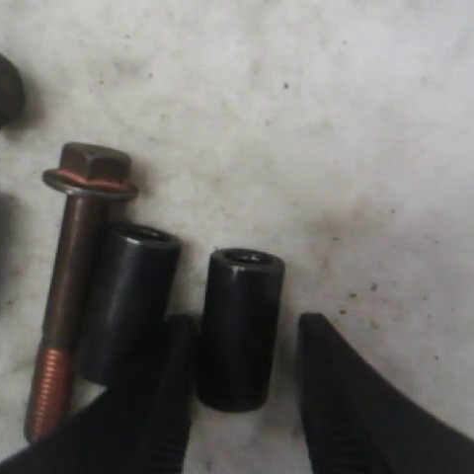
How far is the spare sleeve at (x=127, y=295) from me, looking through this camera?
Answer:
10.4 cm
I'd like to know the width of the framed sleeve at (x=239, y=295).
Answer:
1.7 cm
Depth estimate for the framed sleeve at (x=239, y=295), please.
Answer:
10.5 cm
